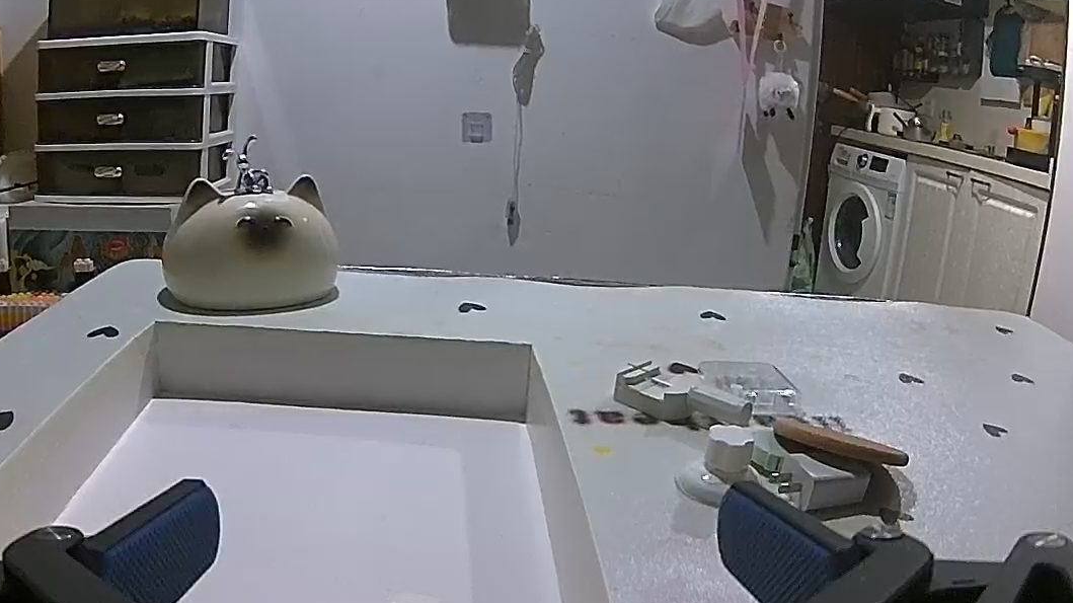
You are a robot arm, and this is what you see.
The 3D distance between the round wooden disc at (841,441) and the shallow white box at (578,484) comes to 0.195 m.
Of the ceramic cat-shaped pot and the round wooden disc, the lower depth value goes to the round wooden disc.
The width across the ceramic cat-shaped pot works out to 0.112 m.
